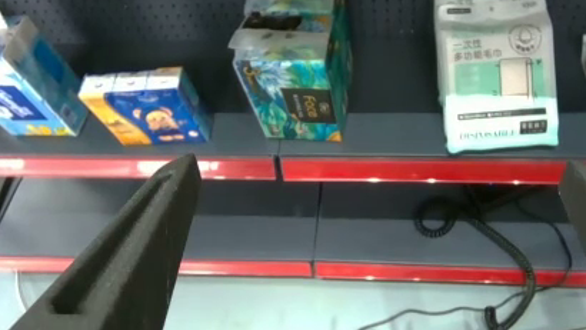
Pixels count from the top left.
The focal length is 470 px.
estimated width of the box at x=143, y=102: 0.162 metres
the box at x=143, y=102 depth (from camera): 0.697 metres
